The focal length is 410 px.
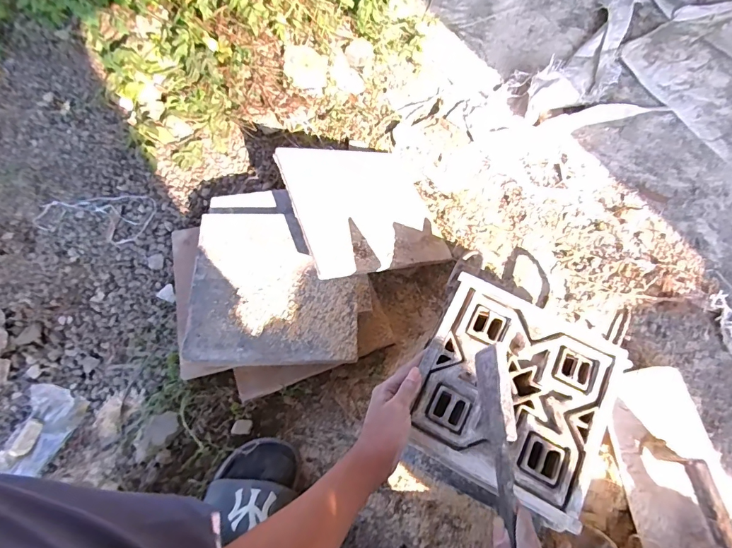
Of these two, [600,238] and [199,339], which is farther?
[600,238]

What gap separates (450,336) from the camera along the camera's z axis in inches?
20.95

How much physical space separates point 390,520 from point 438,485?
3.26 inches

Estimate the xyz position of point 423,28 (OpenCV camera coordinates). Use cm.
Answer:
(13.0, -55.3, 91.9)

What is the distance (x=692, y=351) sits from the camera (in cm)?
64.5

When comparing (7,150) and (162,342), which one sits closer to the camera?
(162,342)

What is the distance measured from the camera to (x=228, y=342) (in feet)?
1.94

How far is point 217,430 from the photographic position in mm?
601

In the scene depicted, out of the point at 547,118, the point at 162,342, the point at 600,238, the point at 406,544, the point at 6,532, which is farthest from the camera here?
the point at 547,118

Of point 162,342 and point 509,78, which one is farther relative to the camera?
point 509,78

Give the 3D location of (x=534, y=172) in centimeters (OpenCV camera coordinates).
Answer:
(32.3, -19.4, 77.7)

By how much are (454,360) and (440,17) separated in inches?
32.78

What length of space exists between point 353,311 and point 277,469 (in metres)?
0.24

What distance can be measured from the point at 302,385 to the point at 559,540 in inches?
16.00

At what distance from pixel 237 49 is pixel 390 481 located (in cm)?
83.8

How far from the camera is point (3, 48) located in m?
0.84

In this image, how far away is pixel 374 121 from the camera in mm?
832

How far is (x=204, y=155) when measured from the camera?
0.80 meters

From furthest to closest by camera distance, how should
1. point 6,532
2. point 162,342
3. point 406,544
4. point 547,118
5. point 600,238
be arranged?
point 547,118, point 600,238, point 162,342, point 406,544, point 6,532

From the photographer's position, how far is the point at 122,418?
61.8 centimetres

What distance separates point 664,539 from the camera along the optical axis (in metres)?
0.52

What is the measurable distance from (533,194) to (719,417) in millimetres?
454

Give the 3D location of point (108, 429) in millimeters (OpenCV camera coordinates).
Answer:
(-379, 231, 612)
